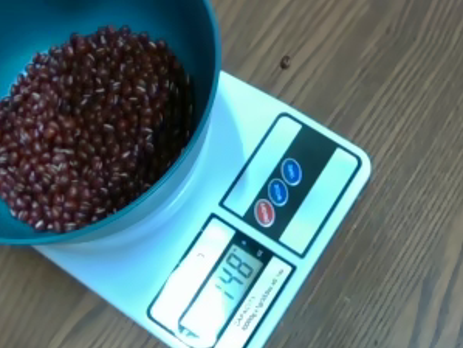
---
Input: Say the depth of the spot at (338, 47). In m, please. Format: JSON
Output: {"answer_m": 0.338}
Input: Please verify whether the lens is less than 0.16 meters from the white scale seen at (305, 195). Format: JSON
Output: {"answer": false}
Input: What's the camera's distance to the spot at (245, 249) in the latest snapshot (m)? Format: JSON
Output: {"answer_m": 0.277}
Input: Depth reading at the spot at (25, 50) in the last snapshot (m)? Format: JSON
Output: {"answer_m": 0.301}
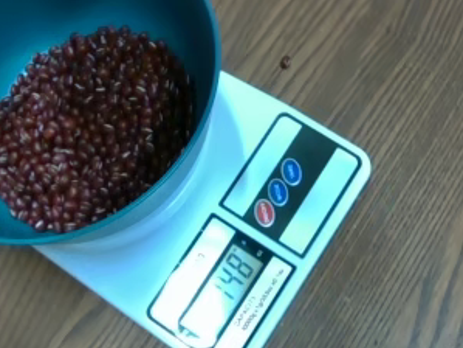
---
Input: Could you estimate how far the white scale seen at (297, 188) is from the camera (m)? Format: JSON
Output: {"answer_m": 0.288}
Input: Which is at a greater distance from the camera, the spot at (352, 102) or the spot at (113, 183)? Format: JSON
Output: {"answer": "spot at (352, 102)"}
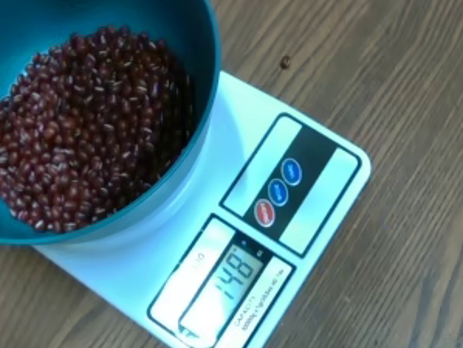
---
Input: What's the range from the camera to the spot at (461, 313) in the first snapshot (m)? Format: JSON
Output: {"answer_m": 0.273}
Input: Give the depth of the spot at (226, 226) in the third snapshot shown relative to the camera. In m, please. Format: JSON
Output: {"answer_m": 0.281}
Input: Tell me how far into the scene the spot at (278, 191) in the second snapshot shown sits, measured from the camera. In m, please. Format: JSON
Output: {"answer_m": 0.287}
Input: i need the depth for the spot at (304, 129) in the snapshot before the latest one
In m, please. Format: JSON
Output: {"answer_m": 0.299}
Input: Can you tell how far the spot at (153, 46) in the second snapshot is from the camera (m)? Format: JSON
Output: {"answer_m": 0.283}
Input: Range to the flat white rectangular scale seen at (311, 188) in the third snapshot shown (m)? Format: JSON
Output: {"answer_m": 0.288}
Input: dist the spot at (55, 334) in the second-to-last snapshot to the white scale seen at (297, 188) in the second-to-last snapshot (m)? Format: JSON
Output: {"answer_m": 0.167}
